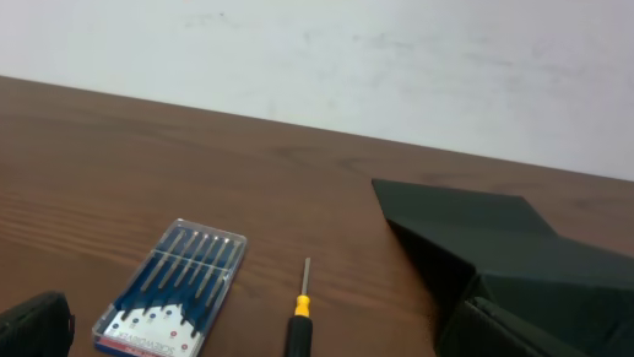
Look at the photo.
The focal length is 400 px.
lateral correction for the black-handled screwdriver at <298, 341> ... Right
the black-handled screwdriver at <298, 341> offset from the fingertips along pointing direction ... 0.124 m
